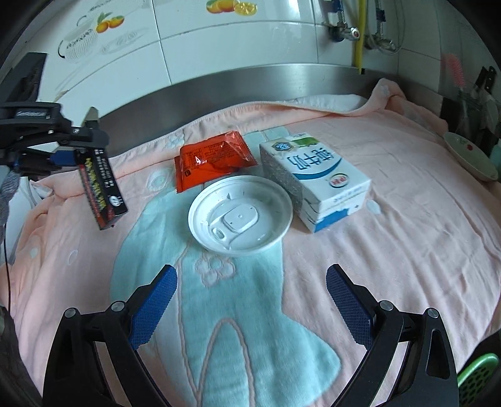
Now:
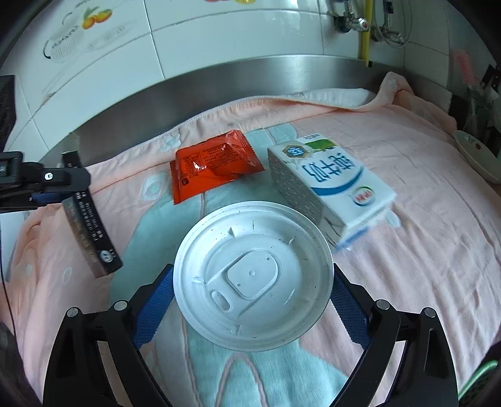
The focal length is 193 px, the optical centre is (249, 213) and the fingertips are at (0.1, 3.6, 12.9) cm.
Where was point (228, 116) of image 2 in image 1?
[228, 119]
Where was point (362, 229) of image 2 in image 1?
[339, 209]
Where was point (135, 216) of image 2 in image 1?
[141, 203]
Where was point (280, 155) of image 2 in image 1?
[269, 149]
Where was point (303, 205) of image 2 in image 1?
[287, 190]
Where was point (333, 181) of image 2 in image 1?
[313, 169]
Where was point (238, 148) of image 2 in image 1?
[235, 146]
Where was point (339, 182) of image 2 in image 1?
[318, 169]
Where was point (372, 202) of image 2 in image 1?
[346, 185]
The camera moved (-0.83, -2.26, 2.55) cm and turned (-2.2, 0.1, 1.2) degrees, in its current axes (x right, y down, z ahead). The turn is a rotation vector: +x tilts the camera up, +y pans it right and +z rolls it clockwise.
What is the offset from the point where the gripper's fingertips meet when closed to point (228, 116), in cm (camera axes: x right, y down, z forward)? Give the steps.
Same point in image 1: (228, 119)
Lens distortion: small
Corrected for the turn = (228, 119) rotated by (2.2, -0.1, -1.2) degrees = (225, 110)
Parallax in y = 110 - 116 = -6 px, too small to triangulate
Estimated depth ~ 29.6 cm
Right of the camera ~ -3.6 cm
Down from the camera ~ -16.4 cm
Offset = (right, down, depth) - fingertips = (-3.6, -16.4, 29.6) - (0.1, 3.6, 12.9) = (-3.7, -20.0, 16.7) cm
Between the fingers? no
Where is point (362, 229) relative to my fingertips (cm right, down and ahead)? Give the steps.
Same point in image 1: (339, 209)
Lens distortion: too large to triangulate
Estimated depth ~ 12.9 cm
Right of the camera ~ 8.6 cm
Down from the camera ~ 1.2 cm
Offset = (right, down, depth) - fingertips = (8.6, 1.2, 12.9) - (0.1, 3.6, 12.9) = (8.5, -2.4, 0.0) cm
Between the fingers? no
